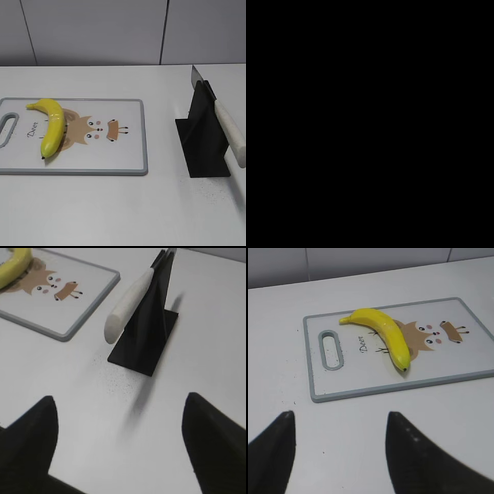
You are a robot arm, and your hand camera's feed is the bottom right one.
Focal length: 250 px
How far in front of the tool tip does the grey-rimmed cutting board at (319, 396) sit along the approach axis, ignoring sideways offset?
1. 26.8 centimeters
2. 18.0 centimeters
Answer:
1
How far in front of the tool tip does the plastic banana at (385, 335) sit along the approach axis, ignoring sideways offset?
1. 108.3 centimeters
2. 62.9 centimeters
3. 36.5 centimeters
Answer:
3
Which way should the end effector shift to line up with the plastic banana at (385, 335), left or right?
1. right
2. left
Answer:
1
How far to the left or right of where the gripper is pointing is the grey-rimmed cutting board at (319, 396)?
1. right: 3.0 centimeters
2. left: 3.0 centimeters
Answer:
2
